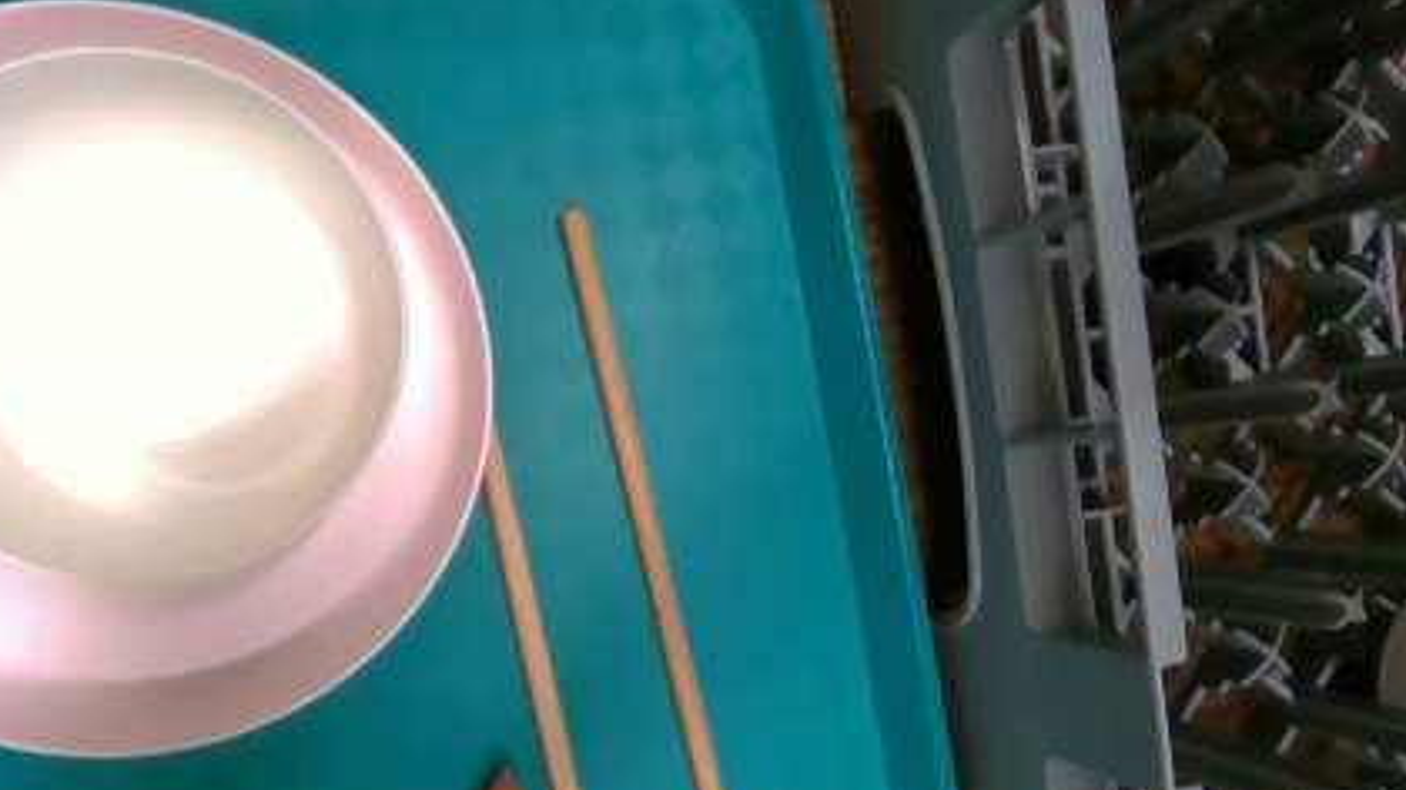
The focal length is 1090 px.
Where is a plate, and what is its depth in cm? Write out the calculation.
Pixel: (58, 664)
Opposite edges: (83, 1), (83, 754)
Span in the image = 754 − 1 = 753 px
Actual span ≈ 18.4 cm
Depth = focal length × actual span / span in the image = 1090 × 18.4 / 753 = 26.6 cm
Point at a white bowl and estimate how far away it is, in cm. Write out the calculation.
Pixel: (118, 292)
Opposite edges: (36, 564), (202, 65)
Span in the image = √((202 − 36)² + (564 − 65)²) = 526 px
Actual span ≈ 13.5 cm
Depth = focal length × actual span / span in the image = 1090 × 13.5 / 526 = 28.0 cm
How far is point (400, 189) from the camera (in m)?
0.28
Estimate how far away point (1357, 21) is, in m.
0.33
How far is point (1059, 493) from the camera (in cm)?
27.5
